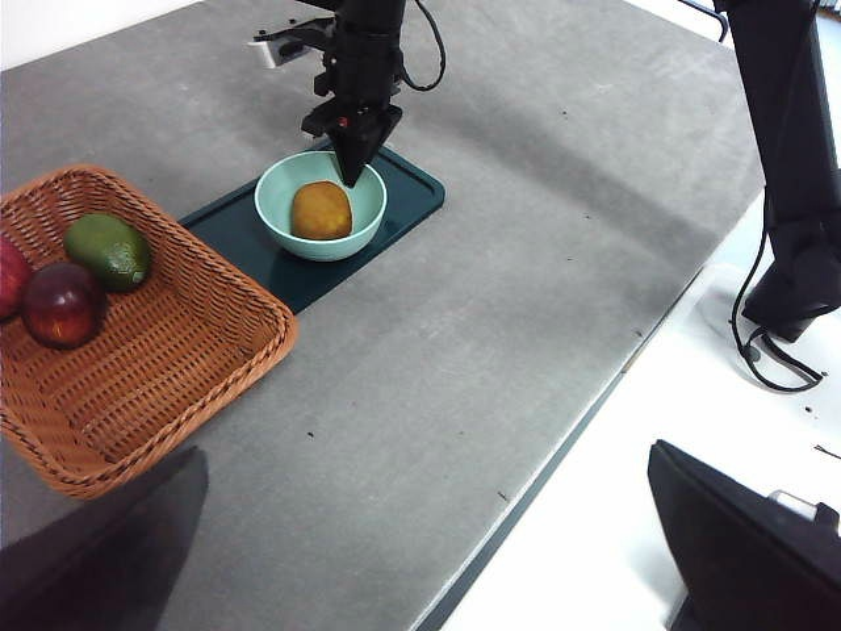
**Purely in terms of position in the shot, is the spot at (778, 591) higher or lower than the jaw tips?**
Lower.

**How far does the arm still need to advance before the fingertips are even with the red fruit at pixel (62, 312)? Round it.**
Roughly 32 centimetres.

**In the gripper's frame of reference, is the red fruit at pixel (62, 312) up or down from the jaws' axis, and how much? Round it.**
9 centimetres down.

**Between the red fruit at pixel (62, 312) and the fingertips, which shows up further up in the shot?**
The red fruit at pixel (62, 312).

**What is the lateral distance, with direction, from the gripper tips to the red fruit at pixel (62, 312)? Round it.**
28 centimetres to the left.

